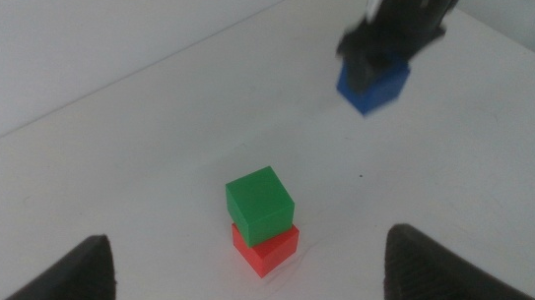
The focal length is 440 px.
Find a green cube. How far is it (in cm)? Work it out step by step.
Pixel: (260, 204)
Opposite edges: (245, 176), (275, 235)
Span in pixels = sqrt((275 - 245)**2 + (235 - 176)**2) = 66 px
Real span ~ 6.6 cm
Depth = focal length * real span / span in pixels = 440 * 6.6 / 66 = 44.0 cm
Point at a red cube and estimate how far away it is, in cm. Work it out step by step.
Pixel: (269, 253)
Opposite edges: (239, 250), (294, 251)
Span in pixels = sqrt((294 - 239)**2 + (251 - 250)**2) = 55 px
Real span ~ 6.0 cm
Depth = focal length * real span / span in pixels = 440 * 6.0 / 55 = 48.0 cm
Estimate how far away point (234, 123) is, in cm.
62.9
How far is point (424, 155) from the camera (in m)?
0.568
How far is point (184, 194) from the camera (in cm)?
56.2
